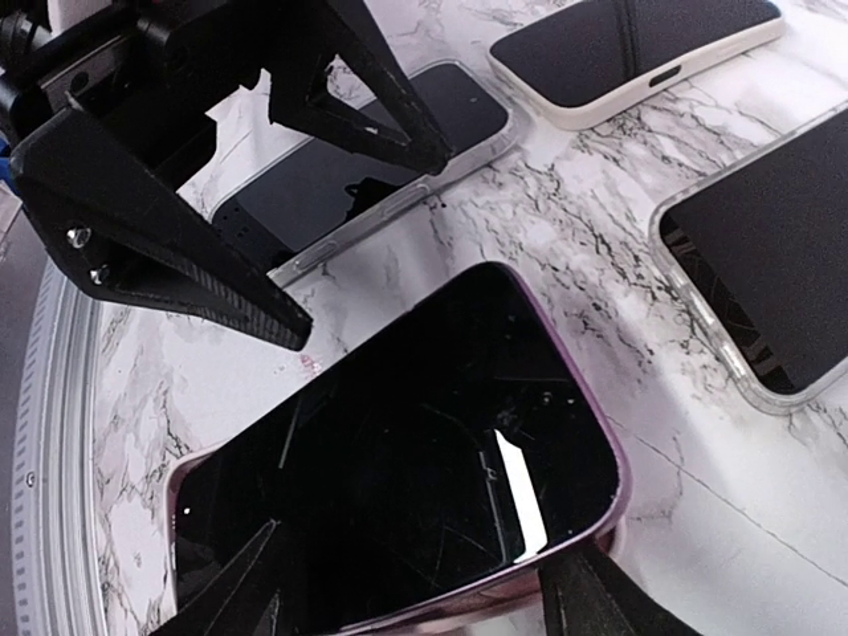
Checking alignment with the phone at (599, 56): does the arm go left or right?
right
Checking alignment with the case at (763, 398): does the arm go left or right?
right
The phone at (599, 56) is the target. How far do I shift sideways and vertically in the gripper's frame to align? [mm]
80 right / 116 up
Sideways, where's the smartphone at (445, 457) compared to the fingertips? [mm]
6 right
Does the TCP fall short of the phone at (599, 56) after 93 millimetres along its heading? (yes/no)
yes
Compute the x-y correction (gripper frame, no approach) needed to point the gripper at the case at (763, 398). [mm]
90 right / 27 up
